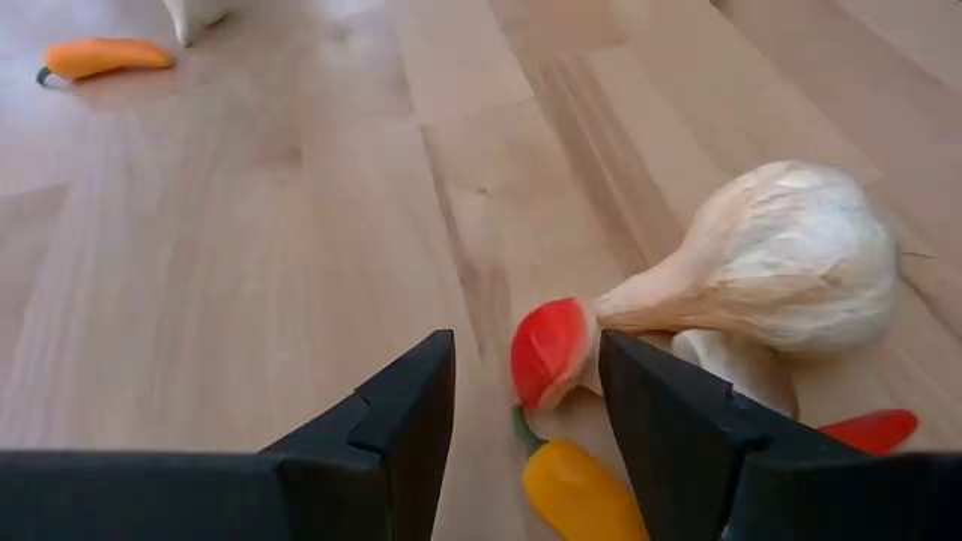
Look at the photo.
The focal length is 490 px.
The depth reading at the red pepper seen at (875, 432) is 10.6 centimetres.
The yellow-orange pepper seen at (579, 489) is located 2.9 centimetres from the end effector's fingertips.
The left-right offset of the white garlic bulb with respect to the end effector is 5.1 centimetres to the right.
